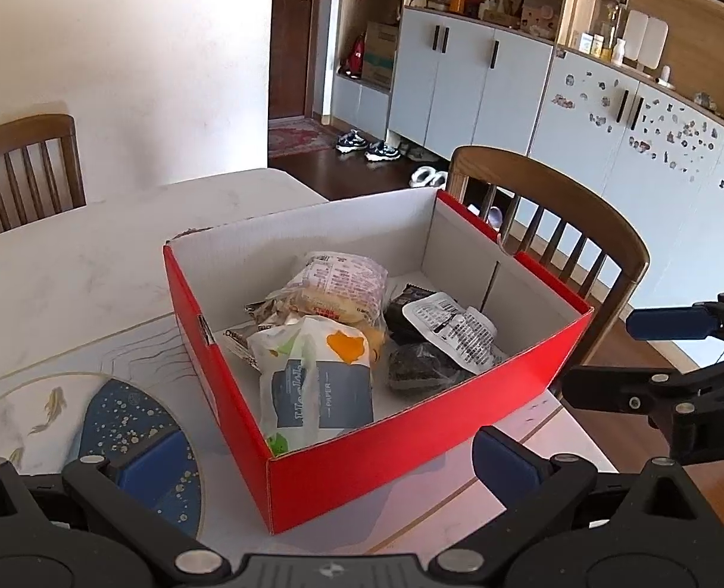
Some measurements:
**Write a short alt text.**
Several plastic-wrapped packages lie in an open red box on a dining table.

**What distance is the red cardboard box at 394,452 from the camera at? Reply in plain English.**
Depth: 0.3 m.

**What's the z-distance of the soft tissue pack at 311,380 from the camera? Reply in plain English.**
Somewhere near 0.3 m.

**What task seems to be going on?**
A gripper seems to be packing items into an open box or taking them out.

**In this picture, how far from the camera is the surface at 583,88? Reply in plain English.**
Its depth is about 1.6 m.

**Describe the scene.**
An open red box with a white interior sits on a pale, marble-patterned table, holding several packaged items. Dark gripper parts with blue pads show at the edges of the view. Wooden chairs stand by the table, with white cabinets and some shoes on the floor behind.

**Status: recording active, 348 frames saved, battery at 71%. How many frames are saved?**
348 frames are saved.

